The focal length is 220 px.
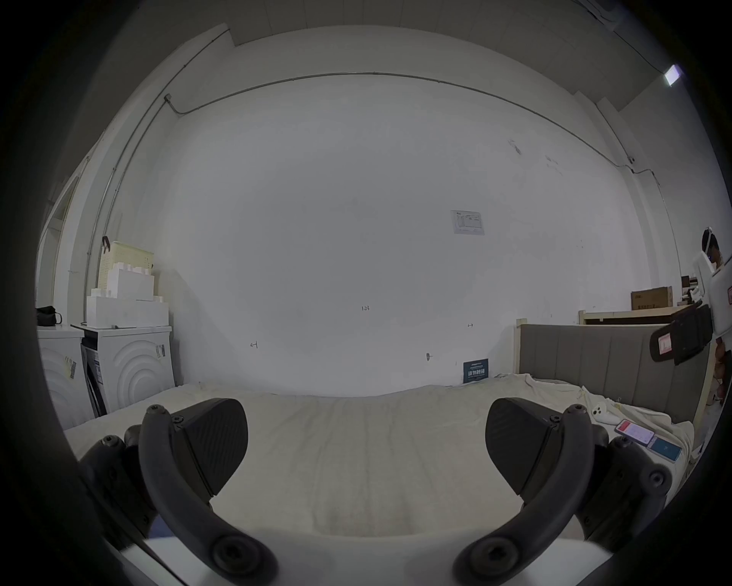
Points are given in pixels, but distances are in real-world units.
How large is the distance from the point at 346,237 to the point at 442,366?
0.913 meters

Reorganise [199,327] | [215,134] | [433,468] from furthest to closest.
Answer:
1. [215,134]
2. [199,327]
3. [433,468]

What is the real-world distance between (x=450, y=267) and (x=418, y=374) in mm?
641

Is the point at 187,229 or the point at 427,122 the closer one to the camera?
the point at 187,229

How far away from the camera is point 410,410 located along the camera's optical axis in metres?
0.819

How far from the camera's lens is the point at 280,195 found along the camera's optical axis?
1187 mm

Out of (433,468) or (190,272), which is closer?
(433,468)

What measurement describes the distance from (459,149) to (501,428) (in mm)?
1785

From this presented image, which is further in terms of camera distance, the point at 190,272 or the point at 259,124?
the point at 259,124

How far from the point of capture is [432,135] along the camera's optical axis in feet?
4.227

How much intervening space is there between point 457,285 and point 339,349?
2.498ft

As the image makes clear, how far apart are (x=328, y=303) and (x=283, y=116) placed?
150.8cm

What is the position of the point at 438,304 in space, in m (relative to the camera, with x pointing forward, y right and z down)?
(1.174, 0.403, 0.063)

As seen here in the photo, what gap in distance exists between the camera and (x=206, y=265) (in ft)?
3.724

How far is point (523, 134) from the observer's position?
137.6 centimetres

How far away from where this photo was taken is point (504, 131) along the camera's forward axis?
135.5 centimetres

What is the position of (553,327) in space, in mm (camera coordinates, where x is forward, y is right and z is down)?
(803, 928, 167)

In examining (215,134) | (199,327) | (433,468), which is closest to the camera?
(433,468)

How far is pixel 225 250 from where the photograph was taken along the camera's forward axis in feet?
3.765

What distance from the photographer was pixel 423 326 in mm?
1158

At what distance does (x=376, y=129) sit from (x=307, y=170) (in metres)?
0.598

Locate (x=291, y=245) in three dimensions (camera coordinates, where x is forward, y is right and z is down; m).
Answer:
(1.166, -0.431, -0.274)

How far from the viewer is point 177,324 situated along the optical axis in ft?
3.585
